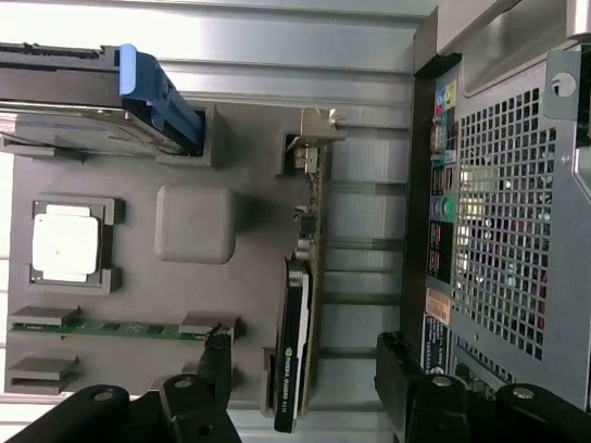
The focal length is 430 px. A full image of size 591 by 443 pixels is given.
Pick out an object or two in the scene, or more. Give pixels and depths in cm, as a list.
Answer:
- gpu [298,308]: 22.5 cm
- case [504,222]: 20.1 cm
- tray [244,264]: 29.8 cm

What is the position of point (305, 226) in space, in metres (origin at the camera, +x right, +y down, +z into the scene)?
(0.005, 0.003, 0.228)

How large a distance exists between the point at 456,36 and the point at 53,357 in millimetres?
325

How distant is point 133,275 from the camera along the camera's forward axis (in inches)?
11.57

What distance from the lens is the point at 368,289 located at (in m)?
0.31

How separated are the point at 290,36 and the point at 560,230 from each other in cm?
21.7

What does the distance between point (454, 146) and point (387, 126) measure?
61 mm

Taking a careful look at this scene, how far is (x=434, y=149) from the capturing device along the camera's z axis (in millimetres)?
281

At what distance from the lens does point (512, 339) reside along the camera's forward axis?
193 mm

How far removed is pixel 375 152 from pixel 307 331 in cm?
14.2

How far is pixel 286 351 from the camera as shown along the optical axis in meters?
0.23

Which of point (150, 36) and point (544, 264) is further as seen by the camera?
point (150, 36)

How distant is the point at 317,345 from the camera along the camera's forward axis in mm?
308

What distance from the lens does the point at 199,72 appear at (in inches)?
11.71

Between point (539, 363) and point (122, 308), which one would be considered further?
point (122, 308)

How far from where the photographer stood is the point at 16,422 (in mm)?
302

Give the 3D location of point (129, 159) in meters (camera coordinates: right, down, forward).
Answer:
(-0.113, -0.043, 0.289)

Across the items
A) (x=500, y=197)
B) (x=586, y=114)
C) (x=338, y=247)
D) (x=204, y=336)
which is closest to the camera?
(x=586, y=114)
